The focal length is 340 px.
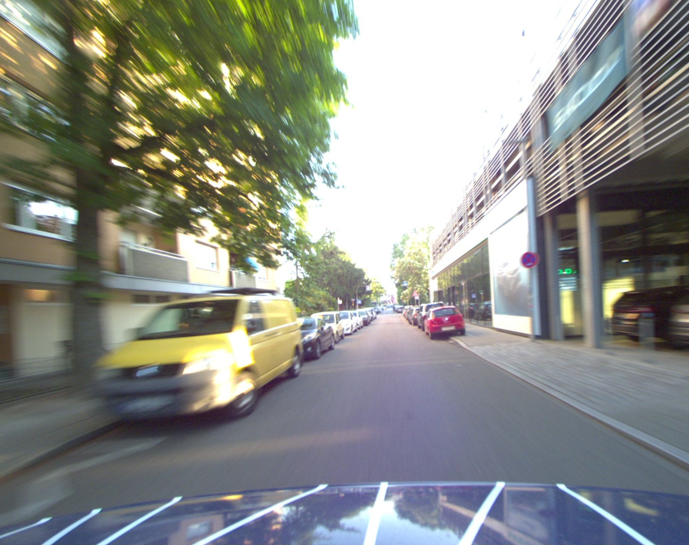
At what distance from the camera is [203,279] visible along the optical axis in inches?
744

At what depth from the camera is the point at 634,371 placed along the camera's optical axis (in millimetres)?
6205

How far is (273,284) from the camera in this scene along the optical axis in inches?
1153

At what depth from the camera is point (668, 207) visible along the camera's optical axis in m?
11.1

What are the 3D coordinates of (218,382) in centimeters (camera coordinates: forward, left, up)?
(476, 168, -151)

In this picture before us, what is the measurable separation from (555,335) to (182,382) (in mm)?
11227

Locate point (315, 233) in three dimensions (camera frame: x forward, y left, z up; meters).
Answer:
(34.28, 2.61, 3.58)

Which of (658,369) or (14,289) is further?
(14,289)

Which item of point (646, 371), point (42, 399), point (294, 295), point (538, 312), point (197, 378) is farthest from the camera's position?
point (294, 295)

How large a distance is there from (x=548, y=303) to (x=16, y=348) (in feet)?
51.8

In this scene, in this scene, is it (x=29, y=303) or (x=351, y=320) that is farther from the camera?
(x=351, y=320)

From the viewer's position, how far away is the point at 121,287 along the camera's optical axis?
492 inches

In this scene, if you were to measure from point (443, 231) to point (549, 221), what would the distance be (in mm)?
21597

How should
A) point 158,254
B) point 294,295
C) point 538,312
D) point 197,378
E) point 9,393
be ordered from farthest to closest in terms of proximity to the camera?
point 294,295 > point 158,254 > point 538,312 > point 9,393 > point 197,378

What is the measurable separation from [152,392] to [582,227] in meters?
10.6

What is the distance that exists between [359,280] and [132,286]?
206 ft

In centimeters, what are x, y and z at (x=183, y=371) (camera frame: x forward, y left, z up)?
(465, 207, -132)

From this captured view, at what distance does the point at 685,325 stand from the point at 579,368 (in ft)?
7.77

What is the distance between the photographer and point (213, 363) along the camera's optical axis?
15.7 feet

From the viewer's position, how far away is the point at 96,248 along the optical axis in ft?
25.6

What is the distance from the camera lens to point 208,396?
453cm

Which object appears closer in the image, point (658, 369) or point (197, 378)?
point (197, 378)

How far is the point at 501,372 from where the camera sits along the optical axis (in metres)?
7.55
